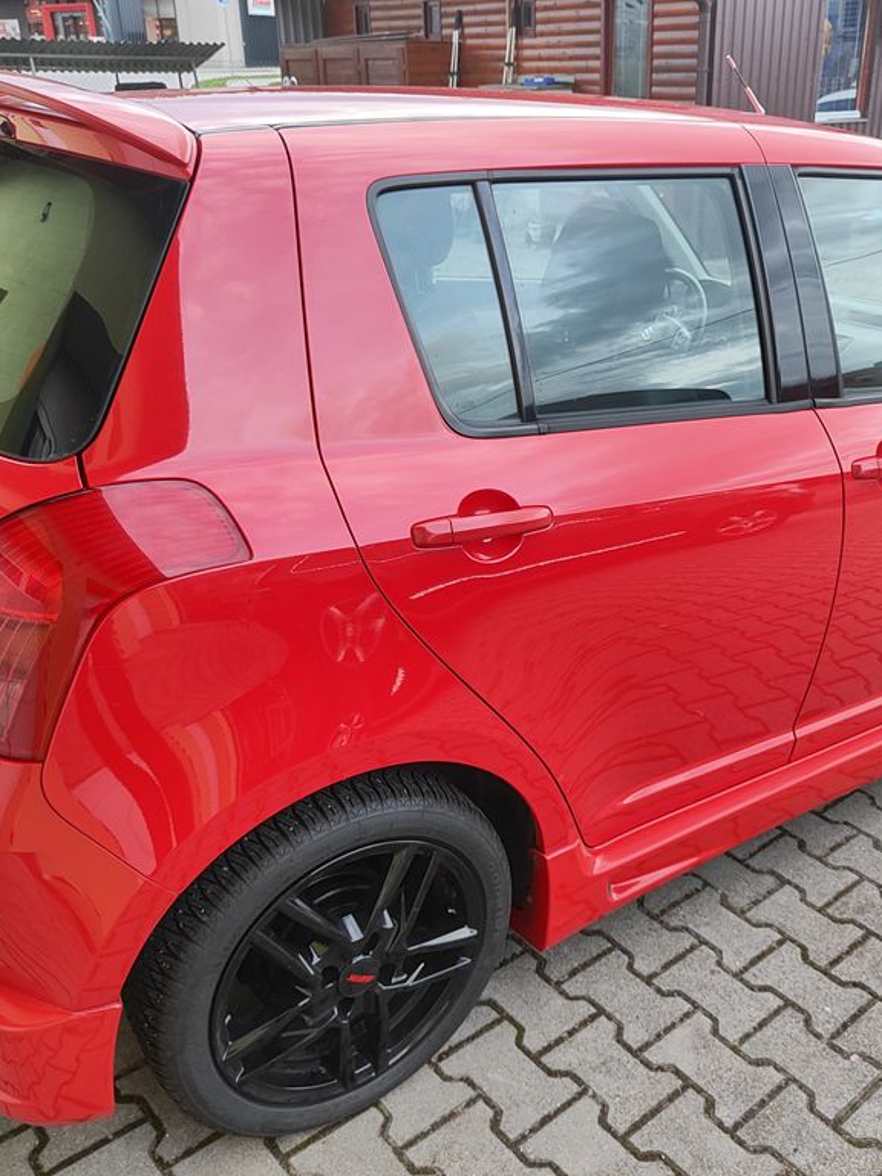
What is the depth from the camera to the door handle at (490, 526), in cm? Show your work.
Edges: (411, 538), (553, 516)
Physical size parallel to the image plane ≈ 18.8 cm
Size in the image = sqrt((553 - 411)^2 + (538 - 516)^2) = 144 px
Focal length ≈ 1040 px
Depth = focal length * physical size / size in the image = 1040 * 18.8 / 144 = 135.8 cm
